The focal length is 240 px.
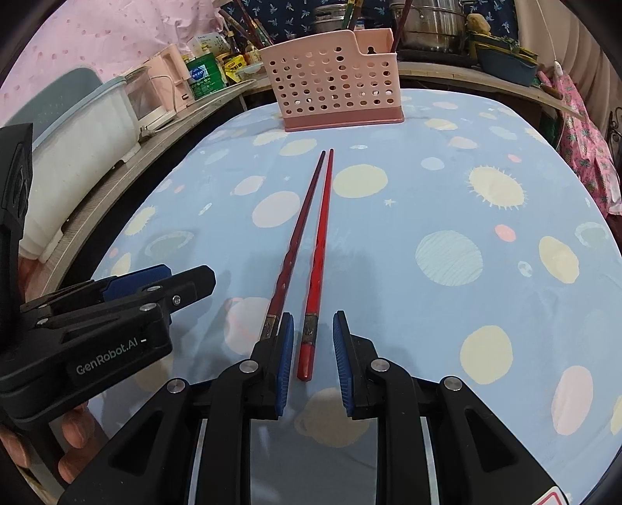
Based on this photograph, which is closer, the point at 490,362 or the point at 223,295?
the point at 490,362

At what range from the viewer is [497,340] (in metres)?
0.10

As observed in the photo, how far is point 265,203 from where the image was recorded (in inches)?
8.96

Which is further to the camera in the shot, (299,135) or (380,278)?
(299,135)

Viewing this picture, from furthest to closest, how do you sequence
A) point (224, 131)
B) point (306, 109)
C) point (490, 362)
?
point (224, 131), point (306, 109), point (490, 362)

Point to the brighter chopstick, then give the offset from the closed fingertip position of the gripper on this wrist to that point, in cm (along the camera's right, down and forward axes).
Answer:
(321, 233), offset (0.6, -5.8, 5.3)

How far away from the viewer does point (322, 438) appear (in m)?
0.10

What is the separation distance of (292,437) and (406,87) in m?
0.76

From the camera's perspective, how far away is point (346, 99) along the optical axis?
0.28 meters

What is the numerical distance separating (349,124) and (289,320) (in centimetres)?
29.9

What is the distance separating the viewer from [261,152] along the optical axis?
1.010 ft

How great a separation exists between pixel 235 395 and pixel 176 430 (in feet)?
0.07

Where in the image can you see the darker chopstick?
[299,229]

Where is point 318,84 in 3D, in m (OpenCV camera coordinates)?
(0.009, -0.240, 0.264)

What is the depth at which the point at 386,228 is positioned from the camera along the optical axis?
17.2 cm

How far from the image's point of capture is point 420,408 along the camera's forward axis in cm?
6.3

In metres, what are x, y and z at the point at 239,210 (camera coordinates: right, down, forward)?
(-0.073, -0.051, 0.231)

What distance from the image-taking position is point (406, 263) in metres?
0.15

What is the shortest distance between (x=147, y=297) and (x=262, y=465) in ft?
0.35

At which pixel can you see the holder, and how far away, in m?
[334, 89], 0.268 m
